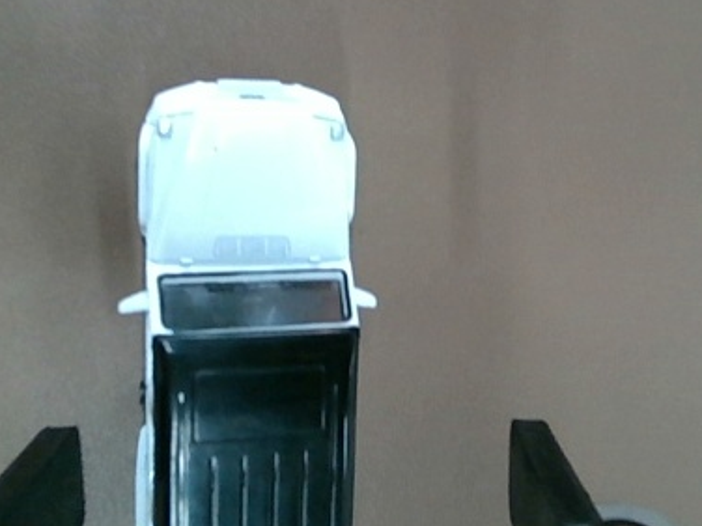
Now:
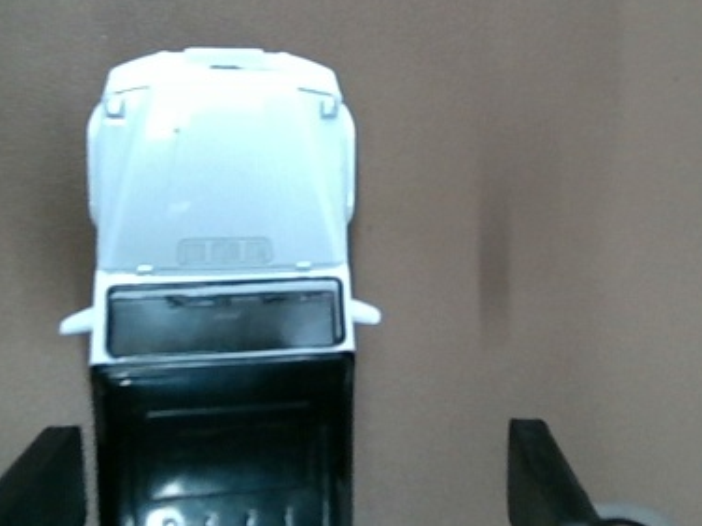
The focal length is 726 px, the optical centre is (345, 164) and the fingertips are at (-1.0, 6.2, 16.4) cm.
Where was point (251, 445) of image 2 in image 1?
[277, 400]
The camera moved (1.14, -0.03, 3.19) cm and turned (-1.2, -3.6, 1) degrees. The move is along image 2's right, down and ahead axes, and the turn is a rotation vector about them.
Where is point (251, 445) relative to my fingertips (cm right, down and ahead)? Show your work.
Same point in image 1: (277, 400)
Lens distortion: small
Without the rotation = (277, 400) rotated by (1.2, 3.6, -1) degrees = (327, 383)
Disparity in x = 327 - 251 = 76 px
Pixels from centre = 327 - 345 = -18 px
Depth = (focal length · move right - pixels from centre · move ahead) / disparity = (726 · 1.14 - (-18) · 3.19) / 76 = (827.64 - (-57.42)) / 76 = 885.06 / 76 = 11.6 cm
Right of the camera = (x - centre x) · depth / focal length = (251 - 345) · 11.6 / 726 = -1.5 cm
Down from the camera = (y - centre y) · depth / focal length = (445 - 164) · 11.6 / 726 = 4.5 cm
Offset = (right, down, depth) - fingertips = (-1.5, 4.5, 11.6) - (-1.0, 6.2, 16.4) = (-0.5, -1.7, -4.8) cm
Between the fingers? no
